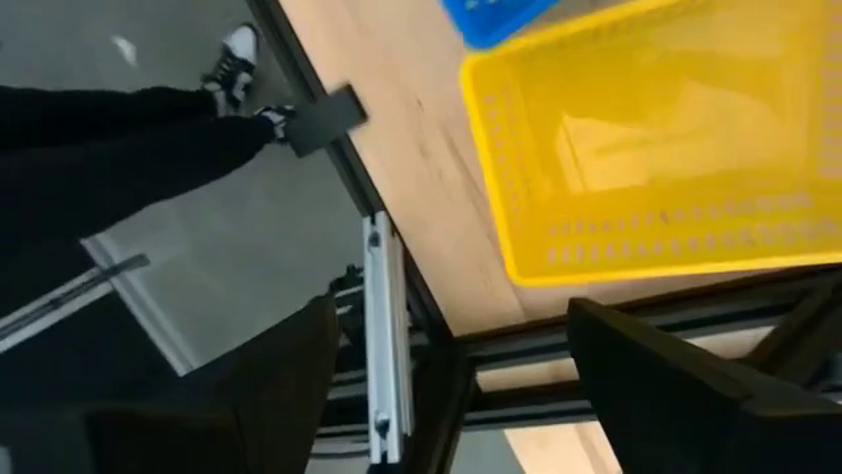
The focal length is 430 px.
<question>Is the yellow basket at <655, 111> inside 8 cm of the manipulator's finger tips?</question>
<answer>No.</answer>
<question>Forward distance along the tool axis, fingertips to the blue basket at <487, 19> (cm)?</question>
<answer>About 10.1 cm.</answer>
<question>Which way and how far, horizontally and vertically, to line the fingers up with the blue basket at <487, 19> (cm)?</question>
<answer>1.8 cm to the right, then 8.0 cm up.</answer>
